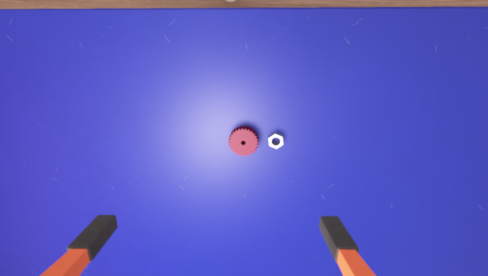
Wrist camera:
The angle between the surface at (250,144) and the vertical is 90°.
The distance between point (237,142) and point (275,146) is 2 inches.
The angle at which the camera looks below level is 68°.
